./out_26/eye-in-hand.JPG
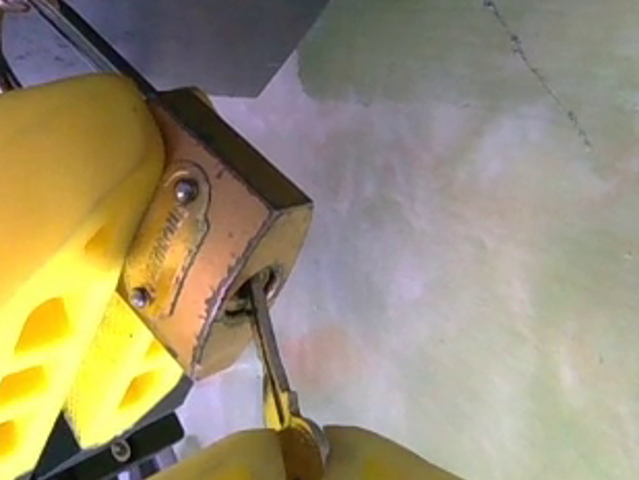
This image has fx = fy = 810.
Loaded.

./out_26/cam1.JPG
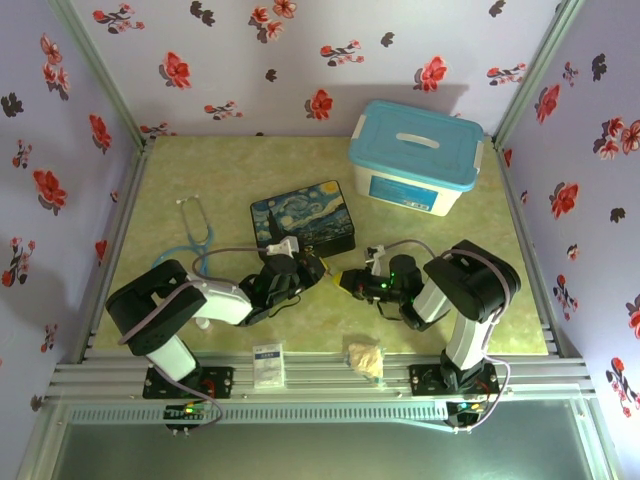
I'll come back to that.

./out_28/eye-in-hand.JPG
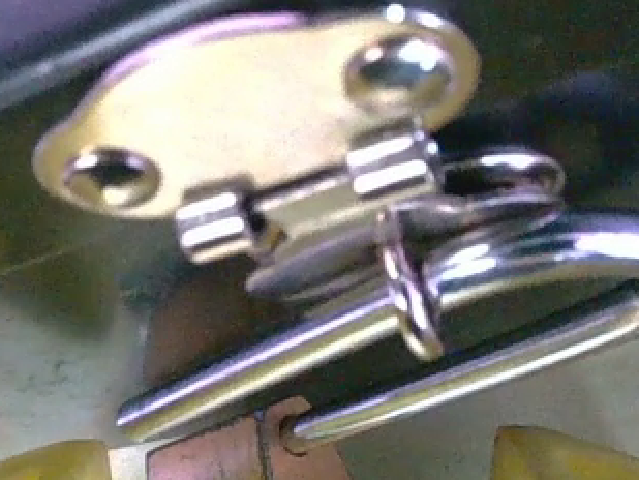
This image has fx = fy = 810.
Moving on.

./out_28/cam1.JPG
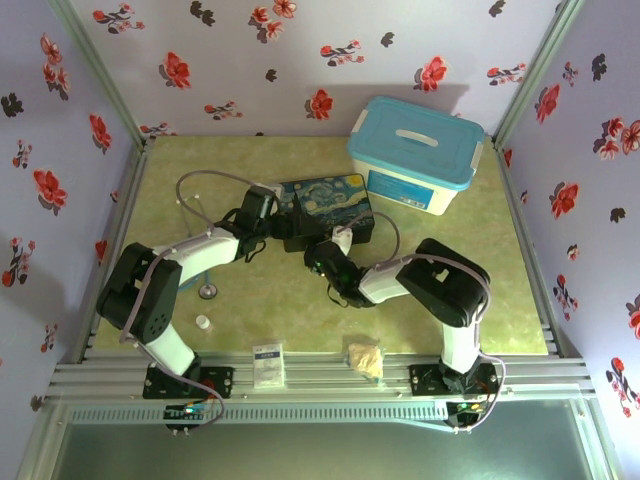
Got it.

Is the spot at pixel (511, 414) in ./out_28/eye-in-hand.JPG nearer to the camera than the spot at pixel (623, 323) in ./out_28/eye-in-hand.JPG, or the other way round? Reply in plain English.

Looks like the spot at pixel (623, 323) in ./out_28/eye-in-hand.JPG.

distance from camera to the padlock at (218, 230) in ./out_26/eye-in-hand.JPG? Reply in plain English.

9.7 cm, roughly.

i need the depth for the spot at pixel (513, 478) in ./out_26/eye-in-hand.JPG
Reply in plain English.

Approximately 14.0 cm.

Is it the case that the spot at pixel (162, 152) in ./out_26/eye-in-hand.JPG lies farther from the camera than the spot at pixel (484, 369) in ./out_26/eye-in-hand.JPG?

No.

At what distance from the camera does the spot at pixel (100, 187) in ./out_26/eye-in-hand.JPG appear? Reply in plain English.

It's 9.8 cm away.

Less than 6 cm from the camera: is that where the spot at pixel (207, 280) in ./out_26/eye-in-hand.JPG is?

No.

